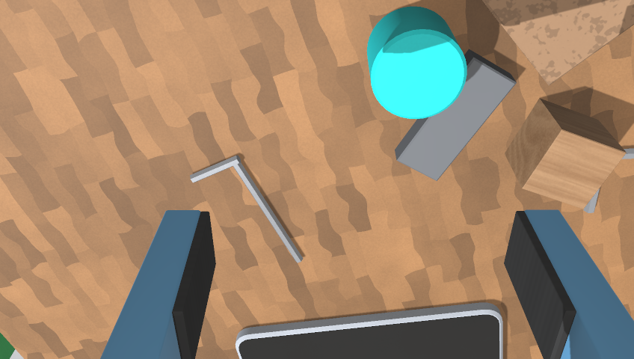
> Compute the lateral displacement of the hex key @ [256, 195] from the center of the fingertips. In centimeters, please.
left: 3.7
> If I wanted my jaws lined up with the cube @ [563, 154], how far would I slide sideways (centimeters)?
right: 8.4
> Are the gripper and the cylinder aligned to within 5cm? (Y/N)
Y
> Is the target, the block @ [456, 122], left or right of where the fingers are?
right
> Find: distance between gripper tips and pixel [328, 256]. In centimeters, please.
15.8
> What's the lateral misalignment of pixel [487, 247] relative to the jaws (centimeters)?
right: 7.4
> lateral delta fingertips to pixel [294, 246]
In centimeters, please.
left: 2.0
